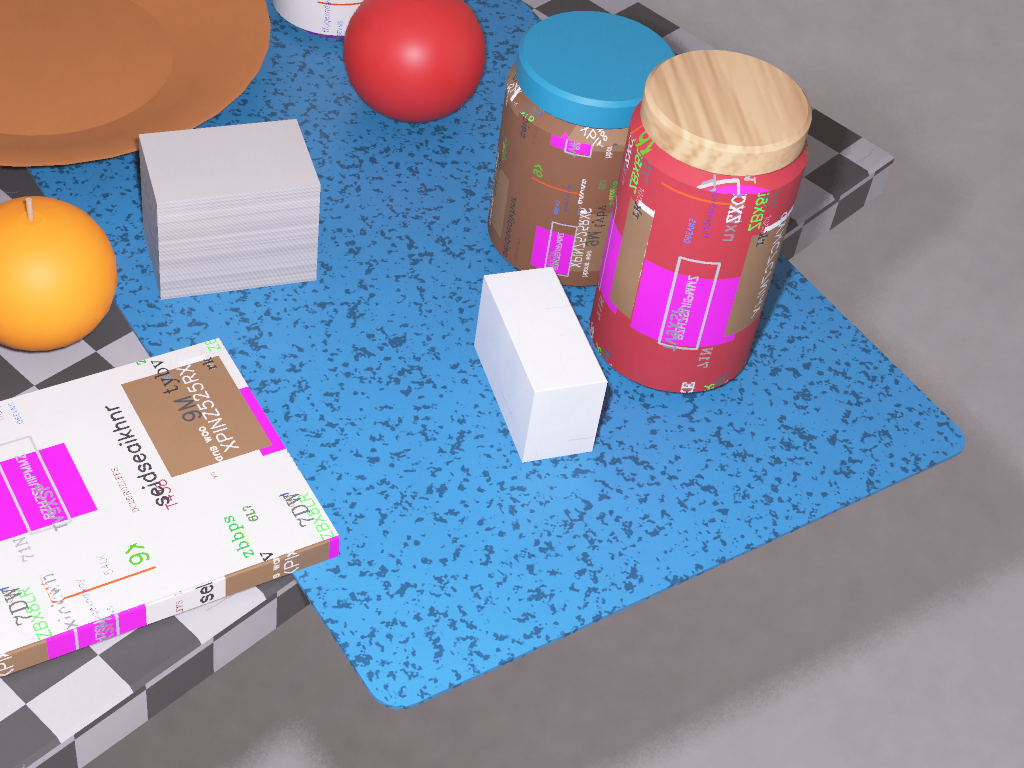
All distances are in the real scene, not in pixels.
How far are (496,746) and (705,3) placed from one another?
4.169ft

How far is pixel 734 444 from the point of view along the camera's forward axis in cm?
74.5

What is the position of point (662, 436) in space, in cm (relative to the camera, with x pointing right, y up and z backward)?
(6.5, -2.3, -74.4)

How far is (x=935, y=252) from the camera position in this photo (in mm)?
2085

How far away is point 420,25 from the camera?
831 mm

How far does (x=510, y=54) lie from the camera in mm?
931

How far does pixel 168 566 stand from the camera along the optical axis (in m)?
0.649

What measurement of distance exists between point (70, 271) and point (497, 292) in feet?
0.583

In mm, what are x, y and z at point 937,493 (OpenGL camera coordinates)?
(449, -116, -1804)

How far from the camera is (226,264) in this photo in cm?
76.4

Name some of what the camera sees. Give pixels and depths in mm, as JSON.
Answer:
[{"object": "jar", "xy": [699, 219], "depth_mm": 685}]

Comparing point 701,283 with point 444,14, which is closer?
point 701,283

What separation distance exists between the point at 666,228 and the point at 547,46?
0.112 m

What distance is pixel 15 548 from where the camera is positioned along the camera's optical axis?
647 millimetres

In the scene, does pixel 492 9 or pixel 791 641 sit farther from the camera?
pixel 791 641

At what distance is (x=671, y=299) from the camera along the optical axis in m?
0.718

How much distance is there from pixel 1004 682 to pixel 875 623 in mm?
132

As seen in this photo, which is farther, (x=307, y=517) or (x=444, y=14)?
(x=444, y=14)
